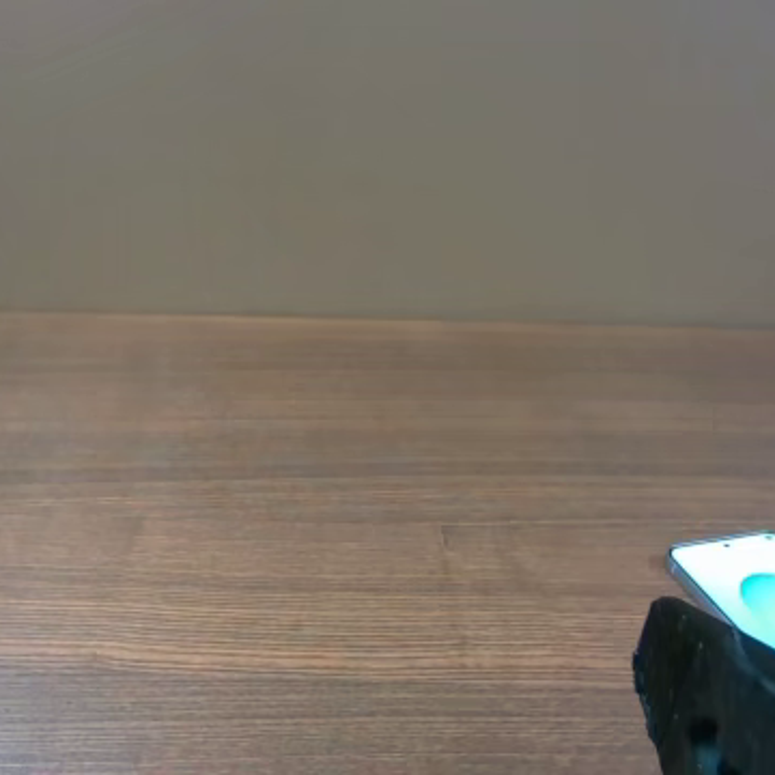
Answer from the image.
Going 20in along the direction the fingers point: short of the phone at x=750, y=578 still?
no
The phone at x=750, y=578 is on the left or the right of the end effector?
right
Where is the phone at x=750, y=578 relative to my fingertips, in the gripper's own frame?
right 8.6in, down 6.3in, forward 7.7in
